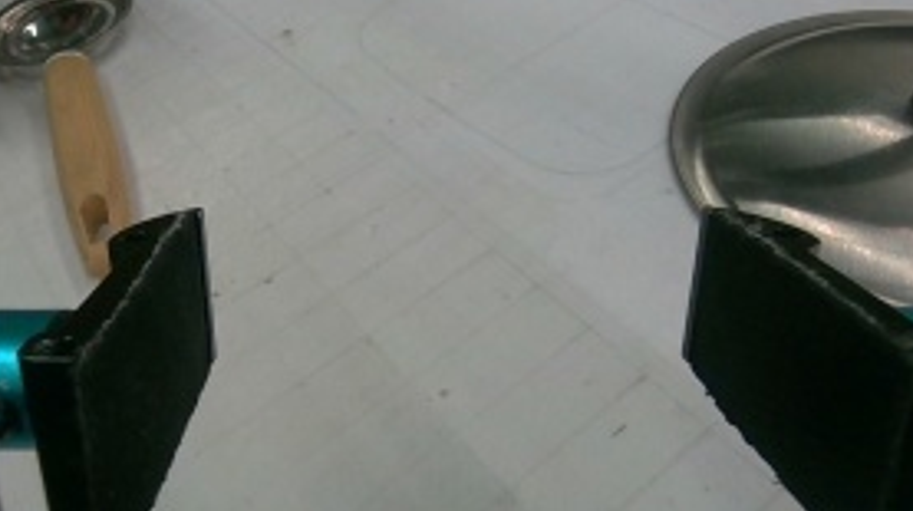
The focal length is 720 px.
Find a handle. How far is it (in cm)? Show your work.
Pixel: (80, 123)
Edges: (57, 170), (121, 155)
Apparent size = sqrt((121 - 57)^2 + (170 - 155)^2) = 66 px
Real size ≈ 2.3 cm
Distance from the camera = focal length * real size / apparent size = 720 * 2.3 / 66 = 25.1 cm
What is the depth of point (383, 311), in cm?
21.0
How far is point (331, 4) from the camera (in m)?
0.33
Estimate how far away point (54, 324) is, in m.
0.08
